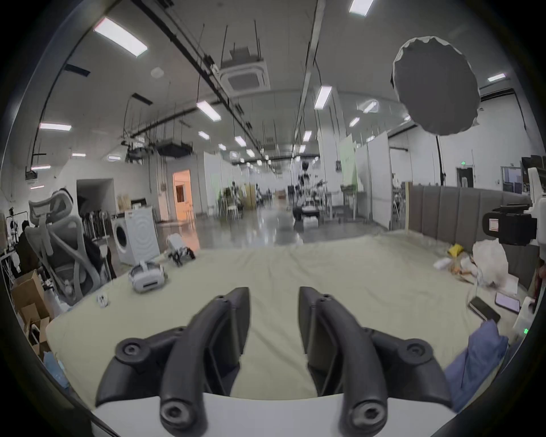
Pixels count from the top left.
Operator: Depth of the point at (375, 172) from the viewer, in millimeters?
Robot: 2776 mm
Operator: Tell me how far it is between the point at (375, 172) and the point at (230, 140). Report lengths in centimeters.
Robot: 666.8 cm
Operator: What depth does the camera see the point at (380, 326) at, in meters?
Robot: 0.306 m
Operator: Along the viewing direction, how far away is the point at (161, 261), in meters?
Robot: 0.891 m
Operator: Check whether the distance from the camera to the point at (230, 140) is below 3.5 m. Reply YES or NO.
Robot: NO
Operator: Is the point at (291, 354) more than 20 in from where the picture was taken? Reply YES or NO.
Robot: NO
